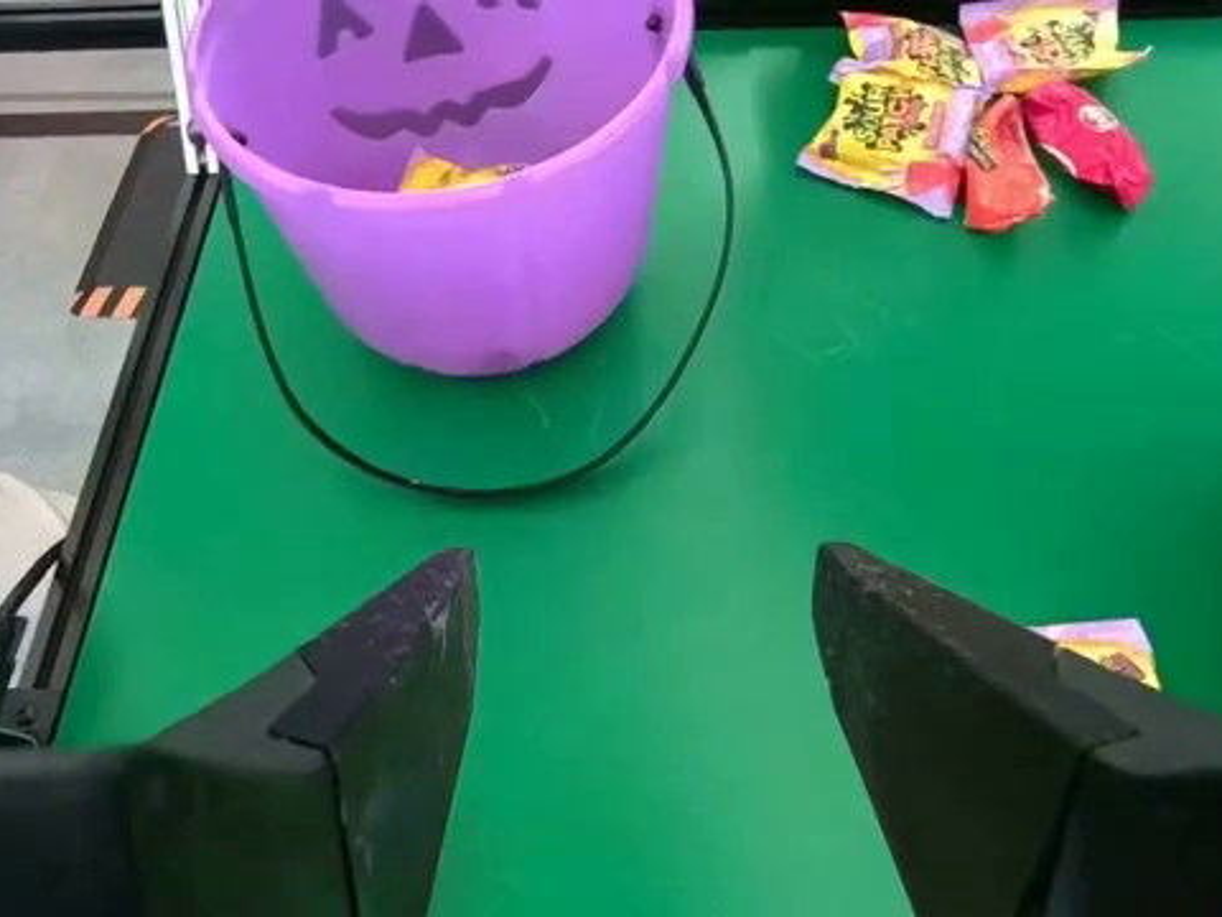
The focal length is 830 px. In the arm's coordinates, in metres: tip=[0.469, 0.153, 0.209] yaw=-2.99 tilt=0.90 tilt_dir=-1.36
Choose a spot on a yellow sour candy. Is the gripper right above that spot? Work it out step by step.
Yellow sour candy: pixel (912, 49)
Going straight down, the gripper lands at: (640, 811)
Gap right in the picture ≈ 0.159 m
Gap up in the picture ≈ 0.357 m
Picture right, in the arm's axes = (cos(yaw), sin(yaw)) = (cos(-2.99), sin(-2.99)) = (-0.989, -0.151)
Picture up, in the arm's axes = (-sin(yaw), cos(yaw)) = (0.151, -0.989)
Move = gap right × picture right + gap up × picture up = 0.159 × (-0.989, -0.151) + 0.357 × (0.151, -0.989) = (-0.103, -0.377) m
Target = tip + move = (0.469, 0.153) + (-0.103, -0.377) = (0.366, -0.224) m
Distance to move = √((-0.103)² + (-0.377)²) = 0.391 m
Lined up (within 0.02 m)? 0.391 ≥ 0.02, so no
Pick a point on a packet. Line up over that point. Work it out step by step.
Packet: pixel (884, 149)
Going straight down, the gripper lands at: (640, 811)
Gap right in the picture ≈ 0.135 m
Gap up in the picture ≈ 0.296 m
Picture right, in the arm's axes = (cos(yaw), sin(yaw)) = (cos(-2.99), sin(-2.99)) = (-0.989, -0.151)
Picture up, in the arm's axes = (-sin(yaw), cos(yaw)) = (0.151, -0.989)
Move = gap right × picture right + gap up × picture up = 0.135 × (-0.989, -0.151) + 0.296 × (0.151, -0.989) = (-0.089, -0.313) m
Target = tip + move = (0.469, 0.153) + (-0.089, -0.313) = (0.380, -0.160) m
Distance to move = √((-0.089)² + (-0.313)²) = 0.325 m
Lined up to begin with (within 0.02 m)? 0.325 ≥ 0.02, so no
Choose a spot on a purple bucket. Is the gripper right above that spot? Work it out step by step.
Purple bucket: pixel (472, 278)
Going straight down, the gripper lands at: (640, 811)
Gap right in the picture ≈ -0.048 m
Gap up in the picture ≈ 0.154 m
Picture right, in the arm's axes = (cos(yaw), sin(yaw)) = (cos(-2.99), sin(-2.99)) = (-0.989, -0.151)
Picture up, in the arm's axes = (-sin(yaw), cos(yaw)) = (0.151, -0.989)
Move = gap right × picture right + gap up × picture up = -0.048 × (-0.989, -0.151) + 0.154 × (0.151, -0.989) = (0.071, -0.145) m
Target = tip + move = (0.469, 0.153) + (0.071, -0.145) = (0.540, 0.008) m
Distance to move = √(0.071² + (-0.145)²) = 0.161 m
Lined up (within 0.02 m)? 0.161 ≥ 0.02, so no
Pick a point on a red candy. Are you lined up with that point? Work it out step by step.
Red candy: pixel (1083, 136)
Going straight down, the gripper lands at: (640, 811)
Gap right in the picture ≈ 0.229 m
Gap up in the picture ≈ 0.296 m
Picture right, in the arm's axes = (cos(yaw), sin(yaw)) = (cos(-2.99), sin(-2.99)) = (-0.989, -0.151)
Picture up, in the arm's axes = (-sin(yaw), cos(yaw)) = (0.151, -0.989)
Move = gap right × picture right + gap up × picture up = 0.229 × (-0.989, -0.151) + 0.296 × (0.151, -0.989) = (-0.182, -0.327) m
Target = tip + move = (0.469, 0.153) + (-0.182, -0.327) = (0.287, -0.174) m
Distance to move = √((-0.182)² + (-0.327)²) = 0.374 m
Lined up (within 0.02 m)? 0.374 ≥ 0.02, so no
